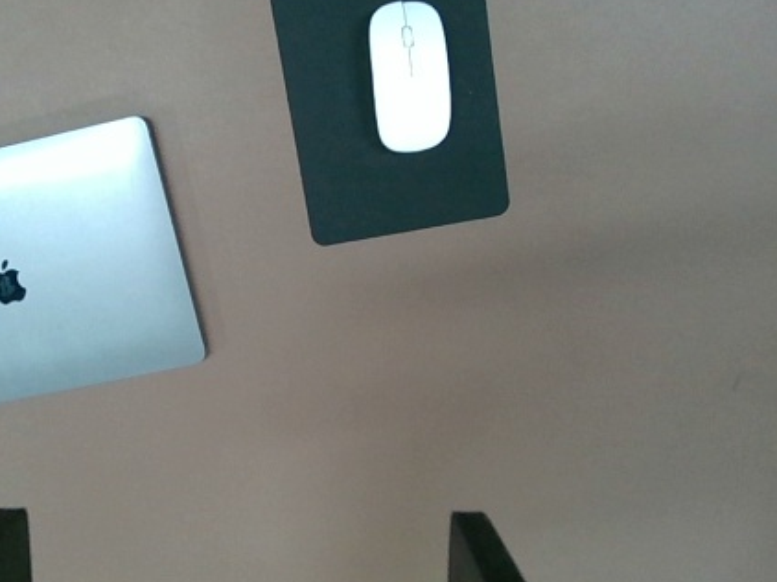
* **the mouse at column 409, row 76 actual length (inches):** 4
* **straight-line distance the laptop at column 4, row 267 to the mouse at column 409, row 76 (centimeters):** 37
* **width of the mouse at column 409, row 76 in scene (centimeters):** 6
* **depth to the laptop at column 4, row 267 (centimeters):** 60
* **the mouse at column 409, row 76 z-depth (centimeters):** 54
